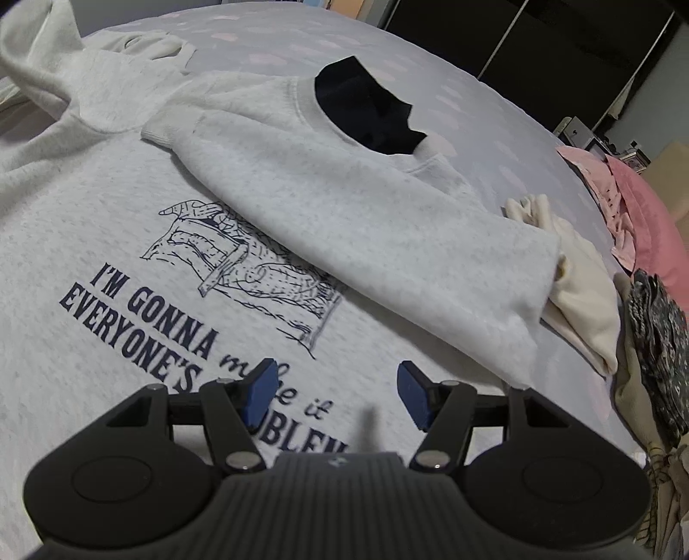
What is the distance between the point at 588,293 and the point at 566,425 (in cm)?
37.1

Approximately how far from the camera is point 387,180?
28.6cm

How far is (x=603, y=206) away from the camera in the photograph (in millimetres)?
715

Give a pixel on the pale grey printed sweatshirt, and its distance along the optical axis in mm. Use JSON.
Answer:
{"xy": [142, 241], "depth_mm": 203}

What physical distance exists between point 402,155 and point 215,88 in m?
0.243

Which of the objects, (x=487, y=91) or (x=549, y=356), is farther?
(x=487, y=91)

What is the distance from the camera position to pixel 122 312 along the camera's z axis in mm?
172

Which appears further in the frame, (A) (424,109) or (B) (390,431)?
(A) (424,109)

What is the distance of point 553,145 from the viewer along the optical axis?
0.889m

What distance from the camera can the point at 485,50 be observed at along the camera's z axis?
1420mm

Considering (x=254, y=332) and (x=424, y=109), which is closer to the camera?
(x=254, y=332)

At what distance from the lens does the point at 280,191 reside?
0.255 metres

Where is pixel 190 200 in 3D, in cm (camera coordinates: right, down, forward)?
(-11.9, -7.3, 23.4)

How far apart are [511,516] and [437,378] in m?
0.196

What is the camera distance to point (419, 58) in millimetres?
833

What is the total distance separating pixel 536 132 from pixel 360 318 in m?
1.112

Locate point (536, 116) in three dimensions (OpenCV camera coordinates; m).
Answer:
(1.266, -1.111, 1.533)

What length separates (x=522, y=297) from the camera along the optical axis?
0.249 meters
